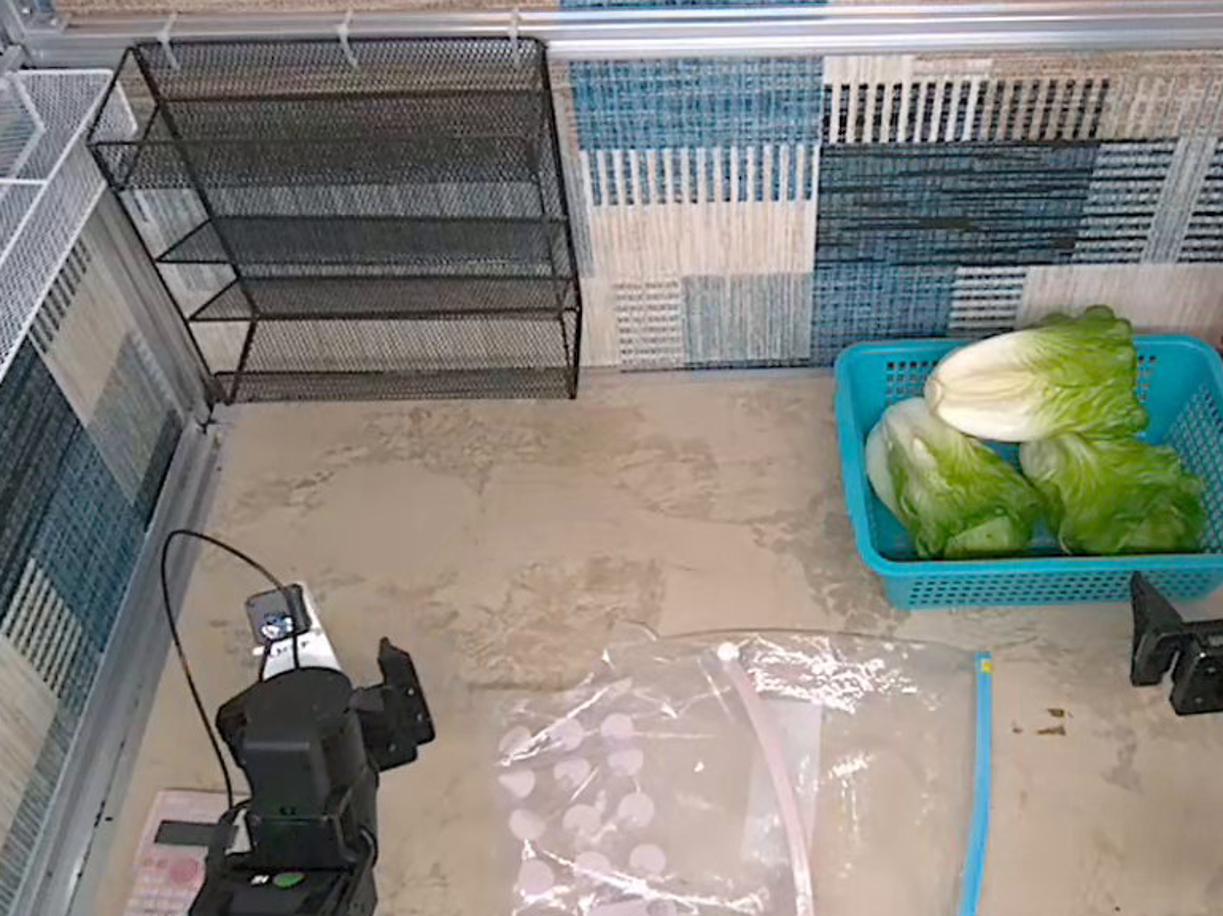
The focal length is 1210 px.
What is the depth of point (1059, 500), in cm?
103.5
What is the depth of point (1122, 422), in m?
1.021
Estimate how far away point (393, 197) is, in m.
1.108
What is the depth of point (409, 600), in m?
1.071
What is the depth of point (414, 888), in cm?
90.0
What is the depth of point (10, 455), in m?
0.956
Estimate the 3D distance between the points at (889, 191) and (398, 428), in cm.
52.8
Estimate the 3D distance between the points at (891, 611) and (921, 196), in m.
0.384
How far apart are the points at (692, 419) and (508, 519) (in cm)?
20.7
